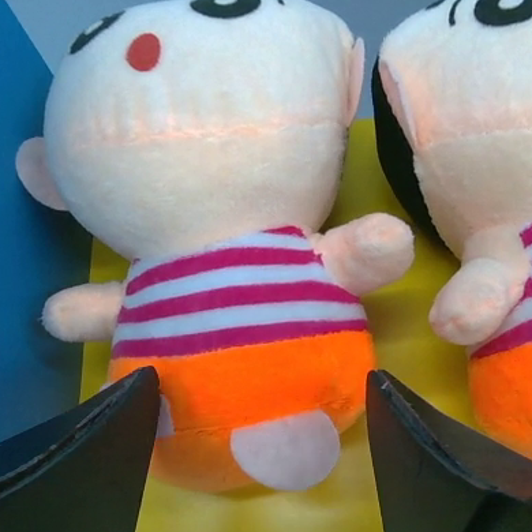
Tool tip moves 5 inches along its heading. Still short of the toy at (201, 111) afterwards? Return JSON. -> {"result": false}
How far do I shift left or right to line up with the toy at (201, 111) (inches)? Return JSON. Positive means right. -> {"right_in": -0.8}
